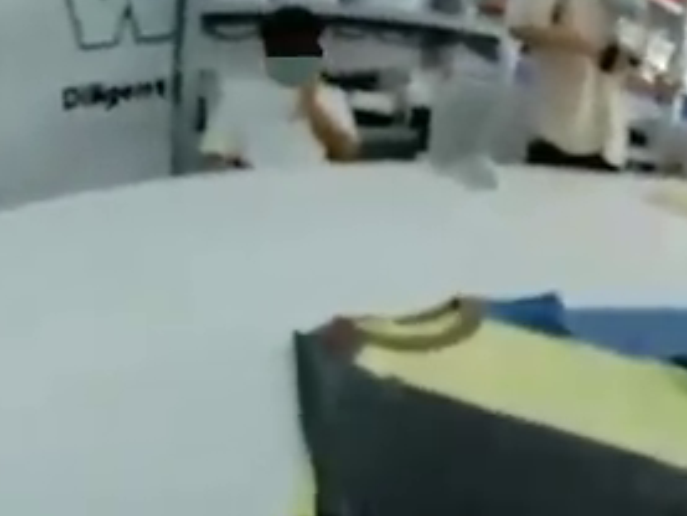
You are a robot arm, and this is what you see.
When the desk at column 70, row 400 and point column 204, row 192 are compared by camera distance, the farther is point column 204, row 192.
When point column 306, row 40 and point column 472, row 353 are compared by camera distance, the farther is point column 306, row 40.
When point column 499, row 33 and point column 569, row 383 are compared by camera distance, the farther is point column 499, row 33.
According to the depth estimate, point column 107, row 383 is 36.5 cm from the camera.
